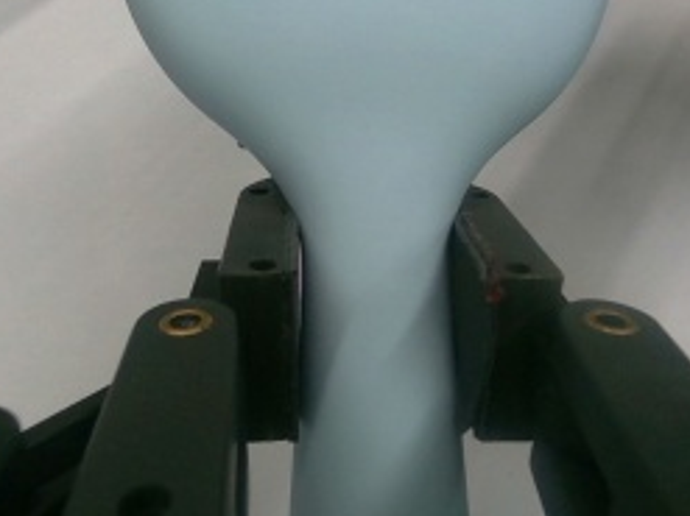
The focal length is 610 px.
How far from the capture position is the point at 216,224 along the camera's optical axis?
0.607ft

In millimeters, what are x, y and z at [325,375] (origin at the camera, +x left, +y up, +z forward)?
(3, -18, 91)

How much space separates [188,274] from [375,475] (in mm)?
106

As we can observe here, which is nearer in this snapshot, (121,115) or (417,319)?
(417,319)

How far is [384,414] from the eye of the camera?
0.09 meters

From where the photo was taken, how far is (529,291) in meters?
0.08

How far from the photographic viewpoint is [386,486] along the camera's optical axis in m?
0.09

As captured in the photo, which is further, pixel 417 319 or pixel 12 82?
pixel 12 82

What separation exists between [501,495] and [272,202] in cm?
9.9

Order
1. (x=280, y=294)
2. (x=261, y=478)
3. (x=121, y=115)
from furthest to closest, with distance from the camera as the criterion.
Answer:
(x=121, y=115) > (x=261, y=478) > (x=280, y=294)

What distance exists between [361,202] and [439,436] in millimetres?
37

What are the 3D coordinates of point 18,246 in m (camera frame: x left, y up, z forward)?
(0.096, 0.003, 0.175)

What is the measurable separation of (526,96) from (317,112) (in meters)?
0.03

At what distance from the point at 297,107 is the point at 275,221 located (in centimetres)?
2.0

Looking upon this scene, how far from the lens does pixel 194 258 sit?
0.18 metres

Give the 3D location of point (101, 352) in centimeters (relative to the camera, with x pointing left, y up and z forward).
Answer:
(6.5, -2.5, 16.0)

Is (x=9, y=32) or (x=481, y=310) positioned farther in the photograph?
(x=9, y=32)

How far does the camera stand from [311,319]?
93mm

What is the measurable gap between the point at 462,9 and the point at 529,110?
0.02 m

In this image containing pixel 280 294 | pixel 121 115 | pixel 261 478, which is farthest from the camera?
pixel 121 115

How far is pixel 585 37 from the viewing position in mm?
84

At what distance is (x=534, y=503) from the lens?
0.15 meters

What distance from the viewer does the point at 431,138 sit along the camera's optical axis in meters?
0.08
